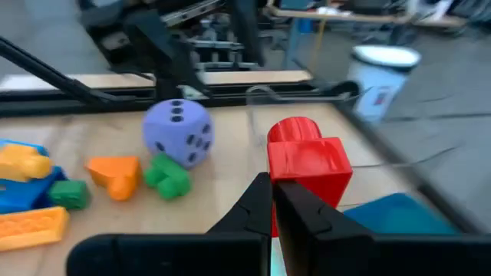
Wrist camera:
- Counting pixel columns from the left edge, does the green brick near x=69, y=194 come after the middle column?
= no
- Which word should not go in the gap of 'in real life, the purple die near x=178, y=125 is ___ than the green brick near x=69, y=194', smaller or bigger?
= smaller
- If the green brick near x=69, y=194 is dragged toward the purple die near x=178, y=125, which side of the green brick near x=69, y=194 leads, right or left?
= right
- Would recording the width of the purple die near x=178, y=125 in place of the width of the green brick near x=69, y=194 overestimate or underestimate the true width of the green brick near x=69, y=194?
= overestimate
